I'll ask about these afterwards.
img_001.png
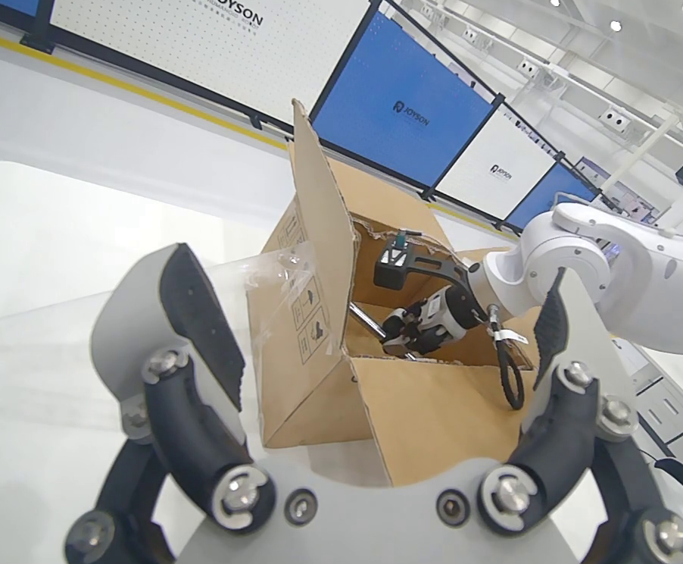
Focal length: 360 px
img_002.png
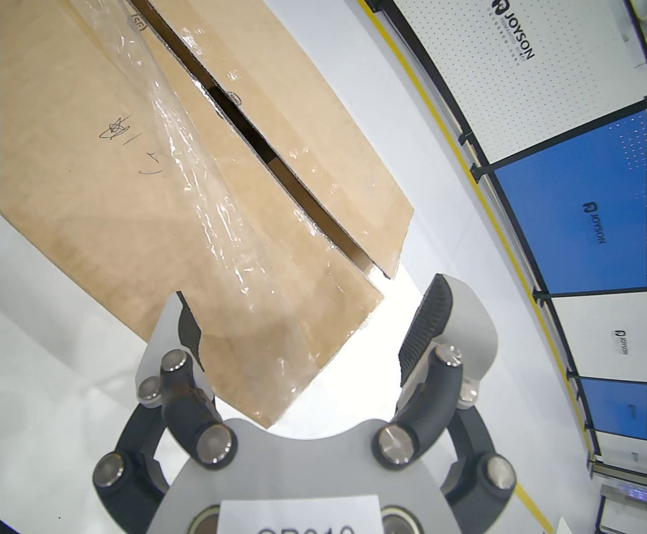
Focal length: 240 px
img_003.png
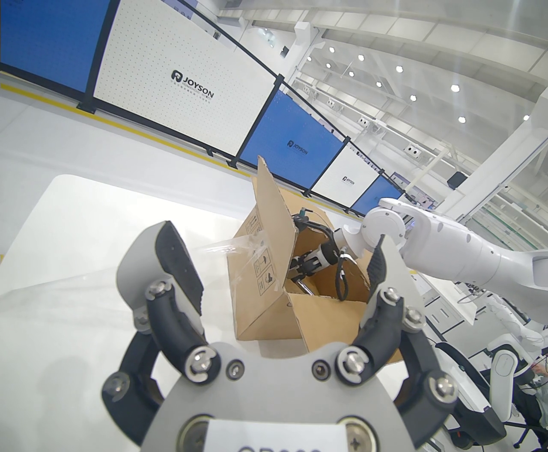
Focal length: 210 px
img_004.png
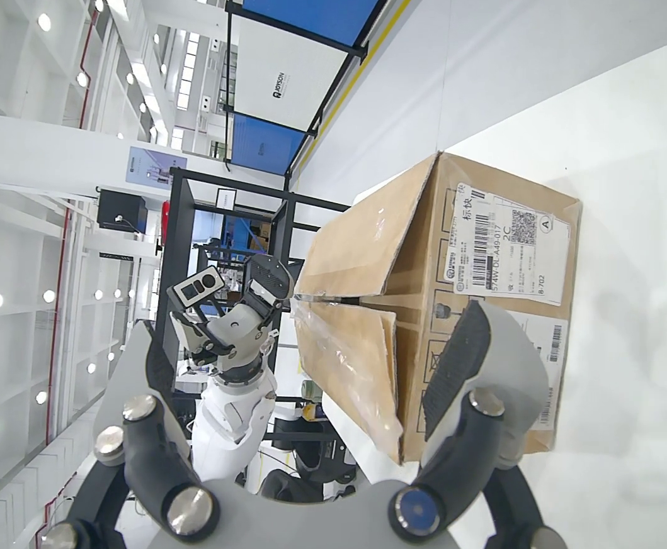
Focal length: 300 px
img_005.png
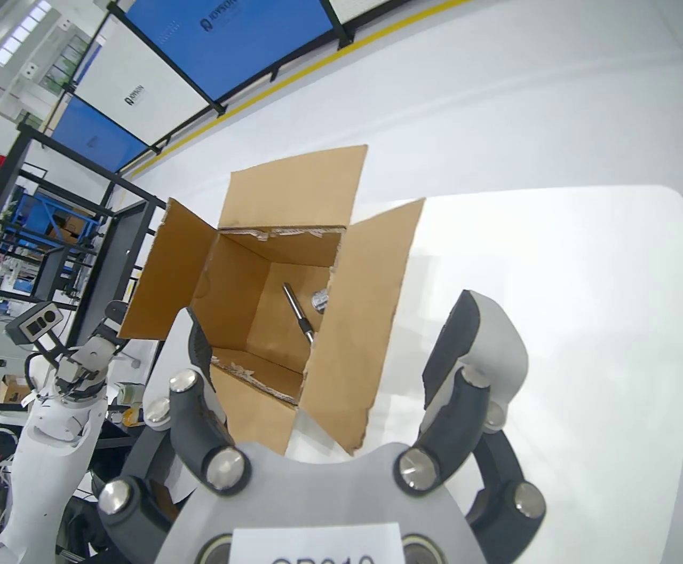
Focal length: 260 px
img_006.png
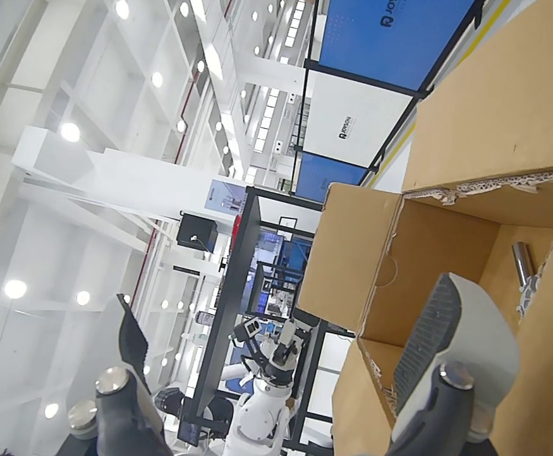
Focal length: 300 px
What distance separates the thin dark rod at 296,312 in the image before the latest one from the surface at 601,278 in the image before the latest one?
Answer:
0.47 m
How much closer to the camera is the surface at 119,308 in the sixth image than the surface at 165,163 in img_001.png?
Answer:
1.58 m
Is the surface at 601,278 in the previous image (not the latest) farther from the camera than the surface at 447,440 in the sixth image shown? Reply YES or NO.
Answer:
YES
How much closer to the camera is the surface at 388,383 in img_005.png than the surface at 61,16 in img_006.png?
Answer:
2.84 m
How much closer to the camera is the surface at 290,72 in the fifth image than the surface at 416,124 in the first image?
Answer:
0.51 m
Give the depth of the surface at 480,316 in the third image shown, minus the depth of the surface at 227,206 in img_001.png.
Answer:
0.30 m
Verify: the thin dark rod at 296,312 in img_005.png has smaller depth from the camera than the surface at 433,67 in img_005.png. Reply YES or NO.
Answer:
YES
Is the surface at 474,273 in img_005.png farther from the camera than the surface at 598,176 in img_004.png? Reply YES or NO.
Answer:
YES
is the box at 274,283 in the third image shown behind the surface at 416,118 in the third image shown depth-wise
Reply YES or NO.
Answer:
NO
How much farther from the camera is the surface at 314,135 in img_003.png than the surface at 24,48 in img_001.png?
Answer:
1.08 m
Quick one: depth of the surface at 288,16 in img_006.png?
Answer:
6.58 m
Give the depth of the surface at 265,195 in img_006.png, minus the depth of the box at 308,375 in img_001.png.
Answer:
0.73 m
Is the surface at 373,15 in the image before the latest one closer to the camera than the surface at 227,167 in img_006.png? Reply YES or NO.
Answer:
YES
